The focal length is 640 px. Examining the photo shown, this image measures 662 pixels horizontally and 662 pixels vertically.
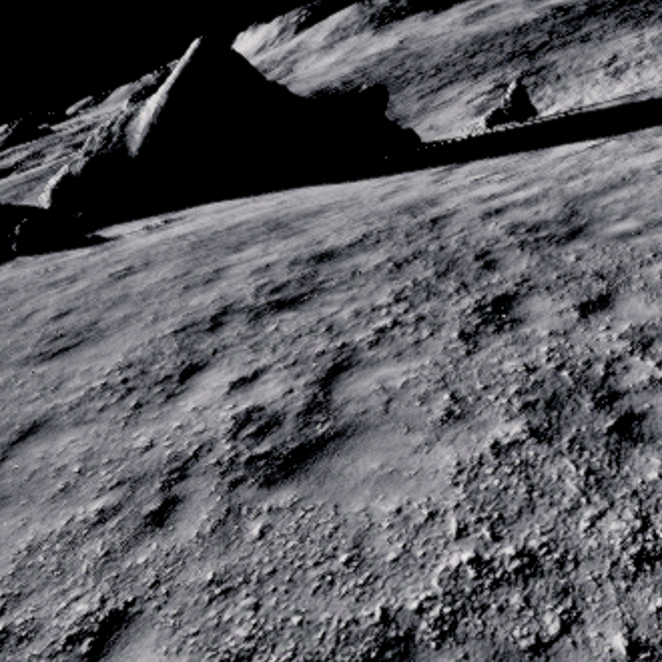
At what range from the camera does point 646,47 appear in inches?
1969

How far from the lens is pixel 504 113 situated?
23.8 meters

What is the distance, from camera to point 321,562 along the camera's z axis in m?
5.21

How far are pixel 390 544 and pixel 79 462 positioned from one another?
3.85m

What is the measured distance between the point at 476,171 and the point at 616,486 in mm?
11686

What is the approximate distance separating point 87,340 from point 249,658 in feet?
23.9

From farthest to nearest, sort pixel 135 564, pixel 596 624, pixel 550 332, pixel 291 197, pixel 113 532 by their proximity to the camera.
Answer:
pixel 291 197, pixel 550 332, pixel 113 532, pixel 135 564, pixel 596 624

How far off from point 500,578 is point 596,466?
135 centimetres

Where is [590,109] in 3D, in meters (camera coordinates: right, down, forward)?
(7.72, -6.85, 20.78)

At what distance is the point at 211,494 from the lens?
20.4ft

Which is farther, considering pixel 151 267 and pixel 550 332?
pixel 151 267

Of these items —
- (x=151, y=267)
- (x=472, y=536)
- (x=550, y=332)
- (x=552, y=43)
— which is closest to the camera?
(x=472, y=536)

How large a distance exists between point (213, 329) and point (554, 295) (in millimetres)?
4700

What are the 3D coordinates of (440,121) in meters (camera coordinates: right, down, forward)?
(7.96, -16.06, 49.74)

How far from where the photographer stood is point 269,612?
4.88 m

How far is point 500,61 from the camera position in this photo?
60.4 meters

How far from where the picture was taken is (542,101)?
148ft

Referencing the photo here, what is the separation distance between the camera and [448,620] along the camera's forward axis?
4581 mm

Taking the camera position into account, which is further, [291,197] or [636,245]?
[291,197]

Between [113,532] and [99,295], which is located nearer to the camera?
[113,532]

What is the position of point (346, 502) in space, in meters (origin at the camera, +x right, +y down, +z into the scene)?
(0.08, 1.45, 5.76)

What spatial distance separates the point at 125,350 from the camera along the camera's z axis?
9.78 meters

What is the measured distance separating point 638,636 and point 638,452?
66.8 inches
